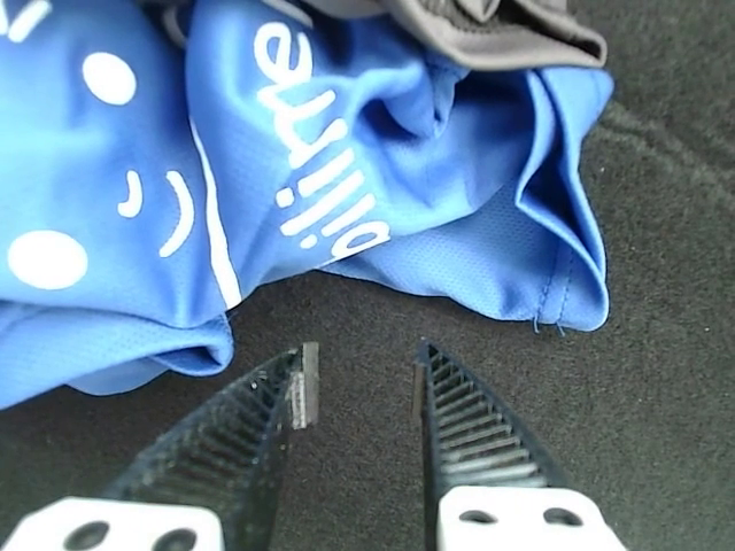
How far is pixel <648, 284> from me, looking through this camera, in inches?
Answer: Looking through the camera, pixel <648, 284> is about 6.5 in away.
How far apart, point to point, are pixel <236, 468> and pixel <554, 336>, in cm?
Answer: The direct distance between pixel <236, 468> and pixel <554, 336> works out to 12.4 cm.
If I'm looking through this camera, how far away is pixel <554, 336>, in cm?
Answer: Pixel <554, 336> appears at a camera distance of 17.5 cm.
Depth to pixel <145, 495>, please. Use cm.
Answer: The estimated depth of pixel <145, 495> from the camera is 7.9 cm.
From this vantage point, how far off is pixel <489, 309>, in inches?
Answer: From the lens, pixel <489, 309> is about 6.6 in away.
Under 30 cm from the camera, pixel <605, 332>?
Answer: yes
